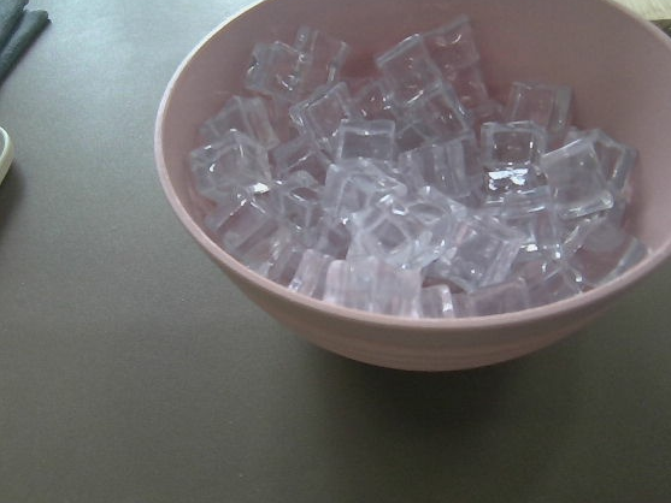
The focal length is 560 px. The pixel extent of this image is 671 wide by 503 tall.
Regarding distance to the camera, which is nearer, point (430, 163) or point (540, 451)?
point (540, 451)

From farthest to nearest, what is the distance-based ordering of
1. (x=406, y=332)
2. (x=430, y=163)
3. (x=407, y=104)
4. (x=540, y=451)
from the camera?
(x=407, y=104), (x=430, y=163), (x=540, y=451), (x=406, y=332)

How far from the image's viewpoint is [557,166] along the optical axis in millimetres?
220

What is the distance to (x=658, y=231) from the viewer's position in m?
0.193

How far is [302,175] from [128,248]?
0.396 ft

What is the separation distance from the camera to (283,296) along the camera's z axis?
0.511 feet

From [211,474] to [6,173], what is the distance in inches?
9.17

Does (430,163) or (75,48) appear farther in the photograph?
(75,48)

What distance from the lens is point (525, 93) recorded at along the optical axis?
0.889 feet

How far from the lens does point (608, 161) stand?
226 millimetres

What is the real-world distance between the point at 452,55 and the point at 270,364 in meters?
0.174

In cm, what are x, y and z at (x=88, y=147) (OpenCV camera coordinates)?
(-15.3, -6.5, 35.1)

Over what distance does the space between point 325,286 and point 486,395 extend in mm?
103

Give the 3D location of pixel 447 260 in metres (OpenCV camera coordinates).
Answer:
(0.039, 0.003, 0.196)

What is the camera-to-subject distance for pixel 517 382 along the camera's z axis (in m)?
0.239

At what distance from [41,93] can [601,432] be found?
396mm

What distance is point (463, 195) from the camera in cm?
24.2

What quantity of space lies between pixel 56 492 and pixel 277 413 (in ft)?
0.305

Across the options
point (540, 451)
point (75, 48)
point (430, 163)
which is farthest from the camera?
point (75, 48)

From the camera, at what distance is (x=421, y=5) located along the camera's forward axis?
280 millimetres

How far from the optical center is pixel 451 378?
242 mm

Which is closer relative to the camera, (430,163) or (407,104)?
(430,163)

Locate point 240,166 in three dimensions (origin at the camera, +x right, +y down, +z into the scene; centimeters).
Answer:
(-3.6, -3.2, 21.1)
